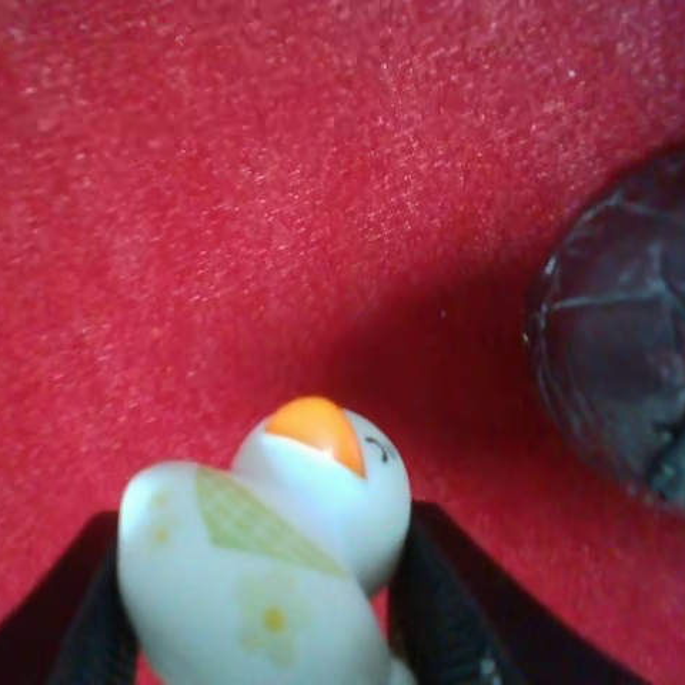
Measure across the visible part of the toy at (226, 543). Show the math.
Actual size ≈ 3.5 cm
Edges: (117, 546), (403, 539)
Size in pixels = √((403 − 117)² + (546 − 539)²) = 286 px
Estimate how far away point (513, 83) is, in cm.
16.5
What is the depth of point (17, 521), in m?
0.20
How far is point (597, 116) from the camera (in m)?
0.16
